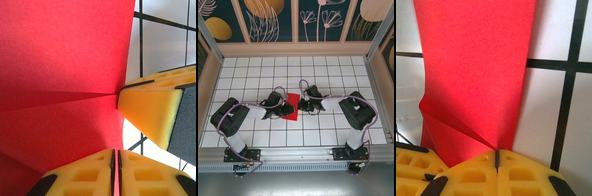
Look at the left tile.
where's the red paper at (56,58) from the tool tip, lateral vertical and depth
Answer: 0.028 m to the left, 0.055 m up, 0.006 m forward
